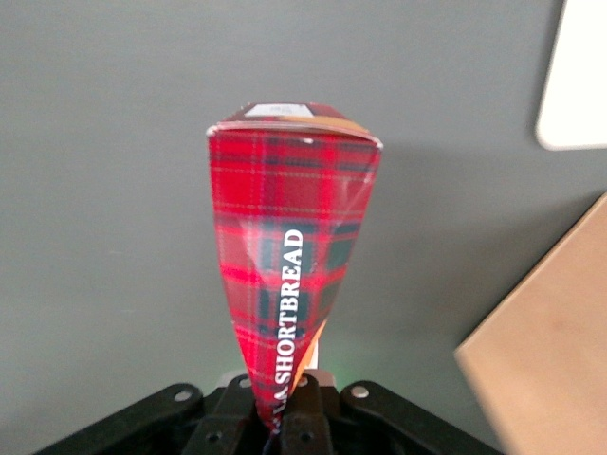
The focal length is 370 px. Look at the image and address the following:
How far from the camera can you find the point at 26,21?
42.6cm

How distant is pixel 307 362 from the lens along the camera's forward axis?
0.335ft

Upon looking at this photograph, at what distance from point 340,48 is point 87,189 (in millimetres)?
394

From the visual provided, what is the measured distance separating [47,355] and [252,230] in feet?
2.502

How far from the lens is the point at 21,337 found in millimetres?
634

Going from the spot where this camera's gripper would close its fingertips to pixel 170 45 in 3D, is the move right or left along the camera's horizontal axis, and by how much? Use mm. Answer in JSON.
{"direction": "left", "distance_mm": 152}

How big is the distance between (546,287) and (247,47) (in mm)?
546

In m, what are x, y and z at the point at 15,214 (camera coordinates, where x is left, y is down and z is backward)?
(0.422, -0.026, -0.531)

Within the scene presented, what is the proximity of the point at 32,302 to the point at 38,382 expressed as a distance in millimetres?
190

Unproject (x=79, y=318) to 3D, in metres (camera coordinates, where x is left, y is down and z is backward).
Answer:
(0.385, 0.147, -0.620)

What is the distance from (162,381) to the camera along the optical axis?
2.268 ft

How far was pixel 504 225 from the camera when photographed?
1.845ft

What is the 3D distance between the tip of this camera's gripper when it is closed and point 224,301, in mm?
471

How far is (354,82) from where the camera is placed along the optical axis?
46.5 centimetres

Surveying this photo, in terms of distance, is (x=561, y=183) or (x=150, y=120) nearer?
(x=150, y=120)

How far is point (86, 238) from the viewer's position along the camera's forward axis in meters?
0.552

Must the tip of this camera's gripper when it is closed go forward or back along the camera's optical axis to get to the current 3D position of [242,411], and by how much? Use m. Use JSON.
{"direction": "back", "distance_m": 0.065}

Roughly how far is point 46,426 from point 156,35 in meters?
0.775

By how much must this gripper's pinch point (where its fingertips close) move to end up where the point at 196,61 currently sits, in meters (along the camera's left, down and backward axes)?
(0.122, -0.263, -0.285)

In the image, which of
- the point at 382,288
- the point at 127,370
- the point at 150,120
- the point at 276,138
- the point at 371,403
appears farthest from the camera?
the point at 127,370

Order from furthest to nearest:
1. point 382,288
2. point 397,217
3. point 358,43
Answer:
point 382,288 > point 397,217 > point 358,43

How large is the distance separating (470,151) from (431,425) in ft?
1.597

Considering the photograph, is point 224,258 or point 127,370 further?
point 127,370

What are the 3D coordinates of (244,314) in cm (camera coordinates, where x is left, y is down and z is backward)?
(1.5, 2.0, -9.0)

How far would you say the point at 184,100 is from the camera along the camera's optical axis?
1.540 ft

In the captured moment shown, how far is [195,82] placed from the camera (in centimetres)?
46.1

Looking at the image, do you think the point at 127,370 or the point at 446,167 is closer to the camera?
the point at 446,167
